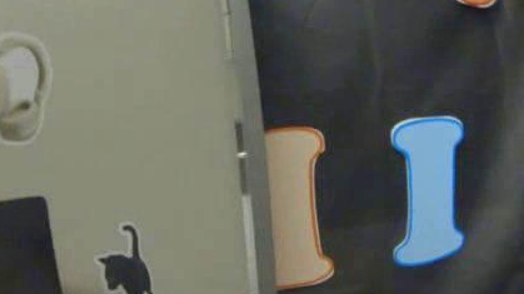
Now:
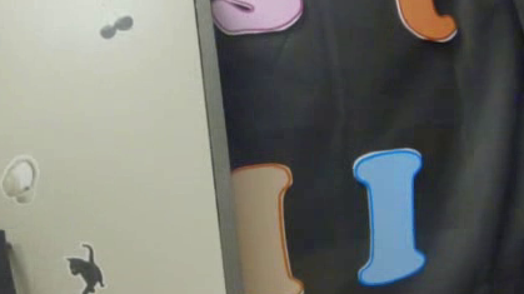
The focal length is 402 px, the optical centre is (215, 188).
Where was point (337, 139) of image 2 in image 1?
[373, 104]
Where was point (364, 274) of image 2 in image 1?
[400, 253]
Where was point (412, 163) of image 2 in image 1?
[452, 133]
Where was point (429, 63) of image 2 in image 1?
[469, 29]
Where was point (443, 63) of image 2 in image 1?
[483, 30]
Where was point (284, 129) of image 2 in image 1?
[317, 91]
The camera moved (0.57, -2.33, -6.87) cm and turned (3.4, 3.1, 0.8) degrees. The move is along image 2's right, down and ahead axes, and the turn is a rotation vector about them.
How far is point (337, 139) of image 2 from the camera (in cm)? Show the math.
In image 1: (373, 104)
Lens distortion: too large to triangulate
Depth ≈ 74.9 cm
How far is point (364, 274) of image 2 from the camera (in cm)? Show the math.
In image 1: (400, 253)
Lens distortion: too large to triangulate
Depth ≈ 77.0 cm
